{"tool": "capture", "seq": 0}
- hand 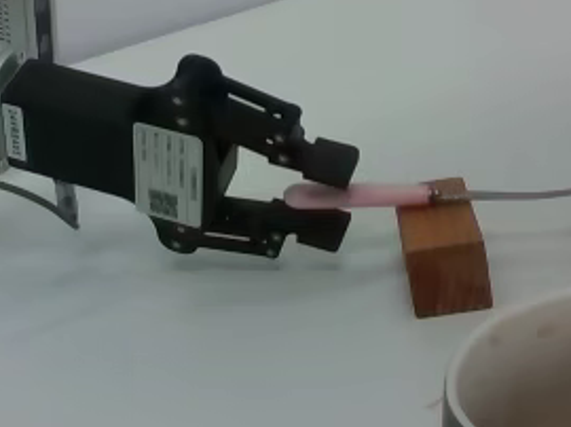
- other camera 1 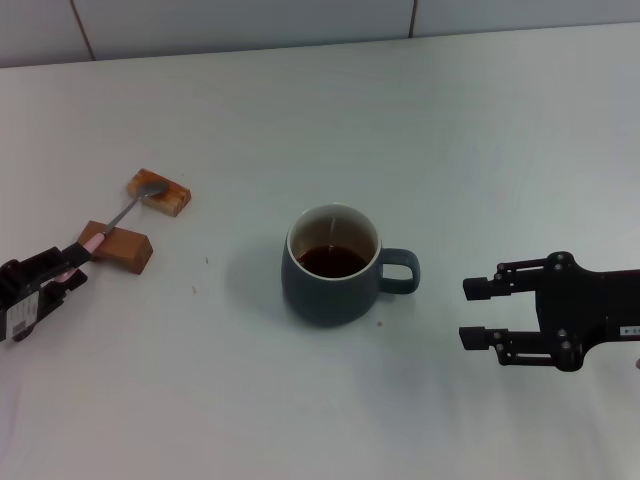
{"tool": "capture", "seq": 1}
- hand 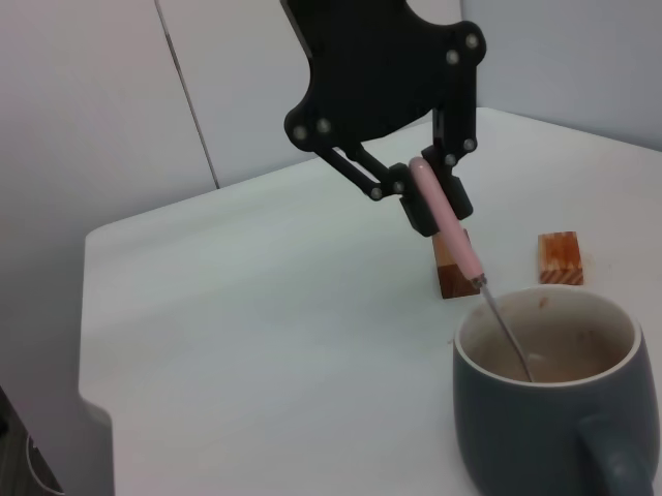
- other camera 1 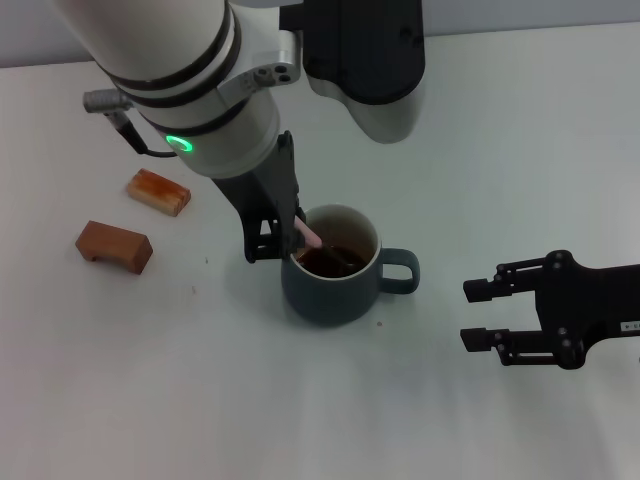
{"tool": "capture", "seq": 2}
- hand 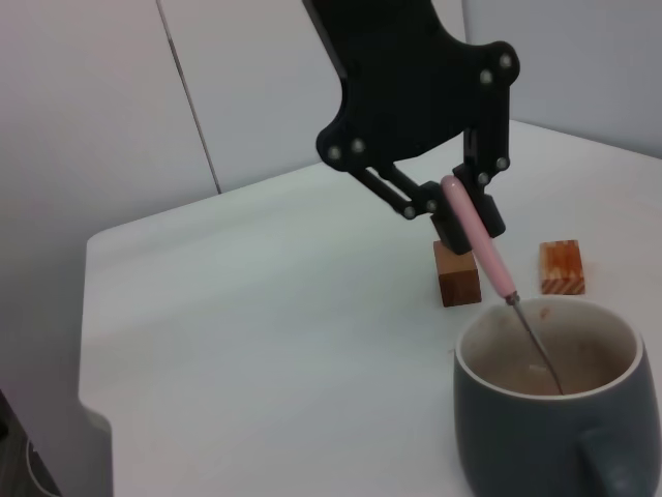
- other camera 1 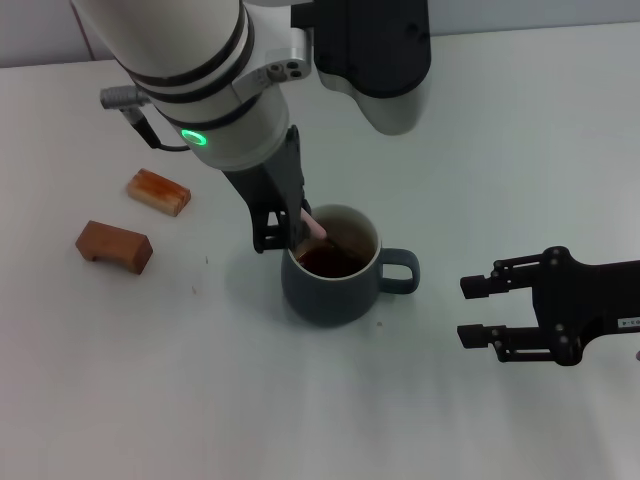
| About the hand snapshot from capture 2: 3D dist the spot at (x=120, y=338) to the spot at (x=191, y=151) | 35.1 cm |
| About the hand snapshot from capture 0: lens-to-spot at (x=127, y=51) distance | 88.7 cm |
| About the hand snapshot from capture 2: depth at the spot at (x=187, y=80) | 80.4 cm |
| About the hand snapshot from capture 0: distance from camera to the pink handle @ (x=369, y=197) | 51.7 cm |
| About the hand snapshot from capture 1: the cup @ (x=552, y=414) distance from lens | 25.2 cm |
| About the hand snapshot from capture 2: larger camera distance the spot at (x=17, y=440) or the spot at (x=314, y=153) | the spot at (x=17, y=440) |
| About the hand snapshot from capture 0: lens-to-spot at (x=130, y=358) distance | 50.9 cm |
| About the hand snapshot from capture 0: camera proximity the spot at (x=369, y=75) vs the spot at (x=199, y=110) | the spot at (x=199, y=110) |
